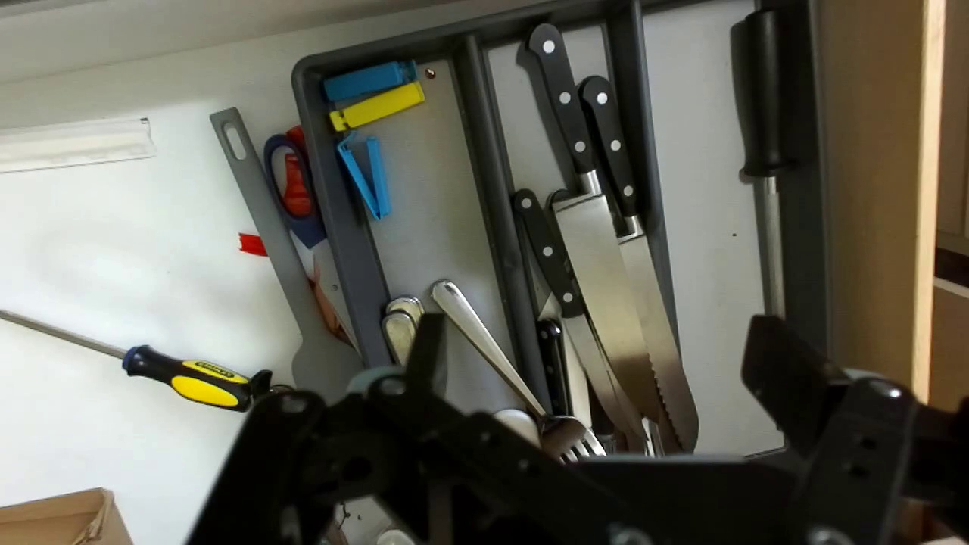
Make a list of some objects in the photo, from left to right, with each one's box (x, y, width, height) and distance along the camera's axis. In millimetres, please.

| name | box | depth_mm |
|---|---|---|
| yellow black screwdriver | [0, 310, 272, 102] | 412 |
| grey plastic spatula | [210, 108, 153, 296] | 429 |
| blue red scissors | [263, 127, 63, 121] | 396 |
| grey cutlery tray | [292, 0, 535, 407] | 398 |
| blue bag clip | [322, 60, 95, 42] | 350 |
| yellow bag clip | [330, 82, 95, 50] | 373 |
| blue bag clip | [337, 132, 54, 88] | 393 |
| silver fork | [432, 280, 174, 182] | 442 |
| black handled knife | [513, 189, 72, 131] | 409 |
| black handled knife | [528, 23, 67, 170] | 353 |
| black handled knife | [537, 320, 36, 96] | 431 |
| black handled knife | [579, 76, 64, 159] | 377 |

